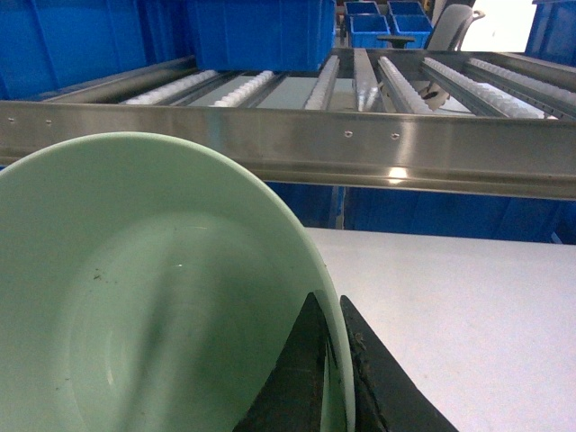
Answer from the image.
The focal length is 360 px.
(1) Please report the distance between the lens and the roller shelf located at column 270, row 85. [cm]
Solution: Looks like 84.8 centimeters.
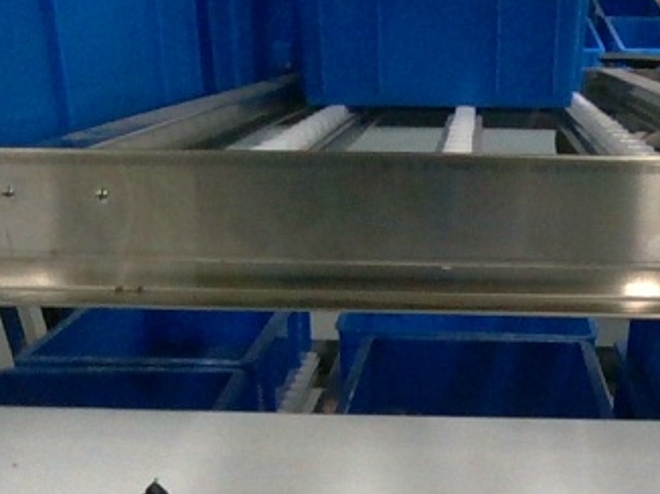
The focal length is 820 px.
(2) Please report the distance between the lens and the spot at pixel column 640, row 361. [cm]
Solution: Looks like 98.9 centimeters.
